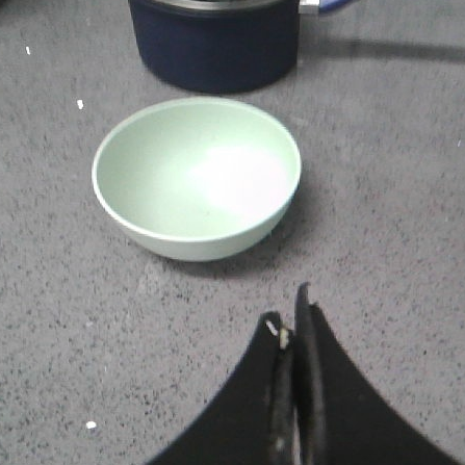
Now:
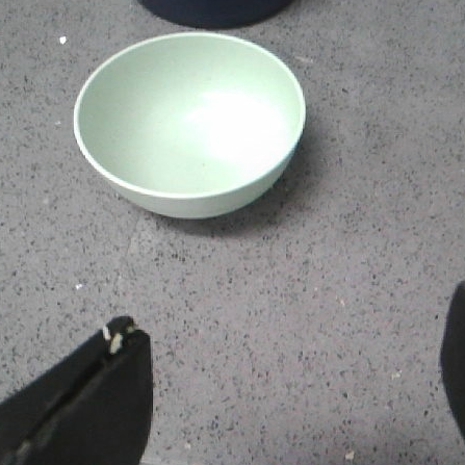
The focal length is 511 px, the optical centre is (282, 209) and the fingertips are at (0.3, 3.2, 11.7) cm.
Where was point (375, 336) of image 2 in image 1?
[367, 370]
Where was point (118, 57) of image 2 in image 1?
[133, 119]
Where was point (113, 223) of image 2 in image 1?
[123, 266]
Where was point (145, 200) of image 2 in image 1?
[154, 243]
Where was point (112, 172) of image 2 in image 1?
[126, 218]
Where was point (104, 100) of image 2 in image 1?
[119, 156]
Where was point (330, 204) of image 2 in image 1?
[324, 249]
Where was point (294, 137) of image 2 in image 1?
[291, 188]
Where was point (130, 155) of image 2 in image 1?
[141, 204]
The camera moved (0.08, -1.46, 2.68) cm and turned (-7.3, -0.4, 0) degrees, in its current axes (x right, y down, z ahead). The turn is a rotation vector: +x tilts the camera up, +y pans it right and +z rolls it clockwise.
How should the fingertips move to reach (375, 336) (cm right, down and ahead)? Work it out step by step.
Same point in image 1: (367, 370)
Lens distortion: small
Corrected for the turn = (367, 370) rotated by (7.3, 0.4, 0) degrees = (368, 301)
Disparity in y = 301 - 336 = -35 px
Pixels from centre = 301 - 209 = 92 px
Depth = (focal length · move down - pixels from centre · move ahead) / disparity = (511 · (-1.46) - 92 · 2.68) / (-35) = (-746.06 - 246.56) / (-35) = -992.62 / (-35) = 28.4 cm
Right of the camera = (x - centre x) · depth / focal length = (375 - 282) · 28.4 / 511 = 5.2 cm
Down from the camera = (y - centre y) · depth / focal length = (336 - 209) · 28.4 / 511 = 7.1 cm
Offset = (right, down, depth) - fingertips = (5.2, 7.1, 28.4) - (0.3, 3.2, 11.7) = (4.9, 3.9, 16.7) cm
Would closing now pinch that exact spot? no
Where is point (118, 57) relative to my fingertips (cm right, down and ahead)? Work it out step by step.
Same point in image 1: (133, 119)
Lens distortion: small
Corrected for the turn = (133, 119) rotated by (7.3, 0.4, 0) degrees = (132, 50)
Disparity in x = 132 - 118 = 14 px
Pixels from centre = 132 - 282 = -150 px
Depth = (focal length · move right - pixels from centre · move ahead) / disparity = (511 · 0.08 - (-150) · 2.68) / 14 = (40.88 - (-402)) / 14 = 442.88 / 14 = 31.6 cm
Right of the camera = (x - centre x) · depth / focal length = (118 - 282) · 31.6 / 511 = -10.1 cm
Down from the camera = (y - centre y) · depth / focal length = (57 - 209) · 31.6 / 511 = -9.4 cm
Offset = (right, down, depth) - fingertips = (-10.1, -9.4, 31.6) - (0.3, 3.2, 11.7) = (-10.4, -12.6, 19.9) cm
Would closing now pinch that exact spot? no
